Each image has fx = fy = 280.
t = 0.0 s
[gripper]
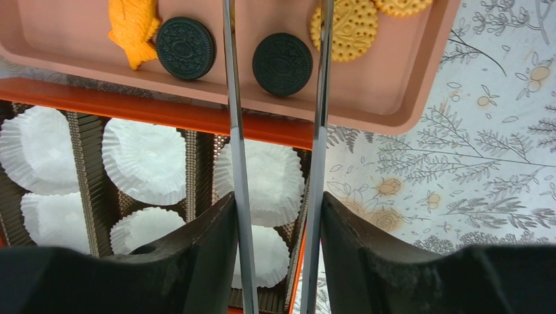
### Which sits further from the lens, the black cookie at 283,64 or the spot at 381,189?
The spot at 381,189

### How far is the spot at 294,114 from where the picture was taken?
0.221 m

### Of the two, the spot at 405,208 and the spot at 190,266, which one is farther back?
The spot at 405,208

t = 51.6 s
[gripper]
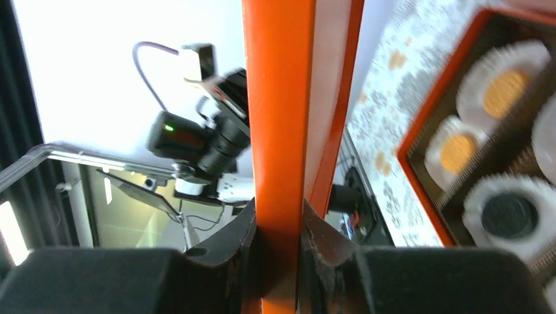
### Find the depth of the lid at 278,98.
0.072 m

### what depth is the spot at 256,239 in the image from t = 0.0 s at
0.299 m

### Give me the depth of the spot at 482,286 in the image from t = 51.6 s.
0.031 m

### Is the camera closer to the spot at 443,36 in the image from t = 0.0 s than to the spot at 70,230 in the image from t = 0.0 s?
Yep

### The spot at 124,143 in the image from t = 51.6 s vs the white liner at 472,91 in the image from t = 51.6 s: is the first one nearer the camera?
Nope

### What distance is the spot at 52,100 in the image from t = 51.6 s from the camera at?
0.840 m

